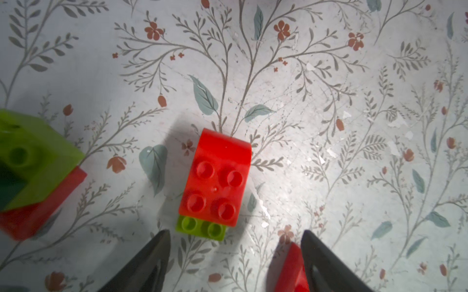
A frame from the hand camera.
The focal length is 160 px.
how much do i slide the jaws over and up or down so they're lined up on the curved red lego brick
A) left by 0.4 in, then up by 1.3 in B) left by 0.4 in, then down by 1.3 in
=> A) left by 0.4 in, then up by 1.3 in
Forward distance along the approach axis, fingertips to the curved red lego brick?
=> 0.4 in.
